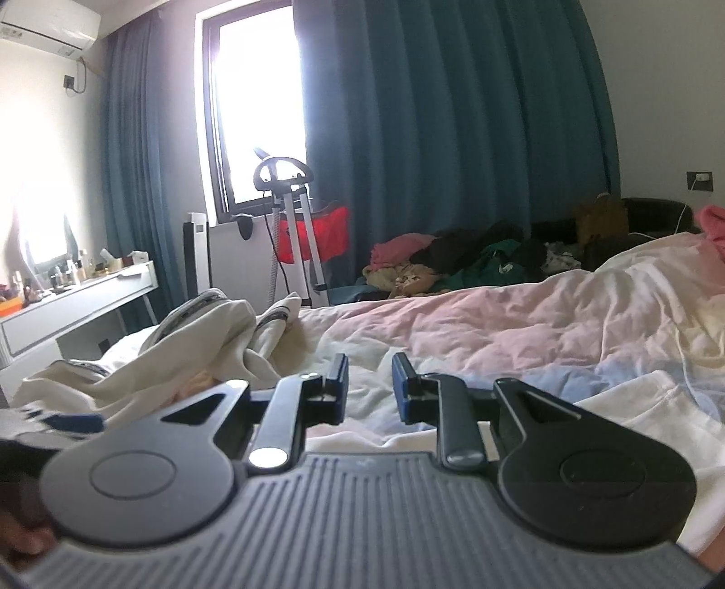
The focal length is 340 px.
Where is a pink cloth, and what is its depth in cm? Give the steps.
Pixel: (393, 252)
Edges: (371, 260), (434, 237)
Size in the image = √((434 − 371)² + (260 − 237)²) = 67 px
Physical size ≈ 31.6 cm
Distance = focal length × physical size ÷ size in the image = 340 × 31.6 ÷ 67 = 160.4 cm
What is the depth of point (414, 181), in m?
1.590
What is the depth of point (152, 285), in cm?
168.0
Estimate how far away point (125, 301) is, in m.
1.435
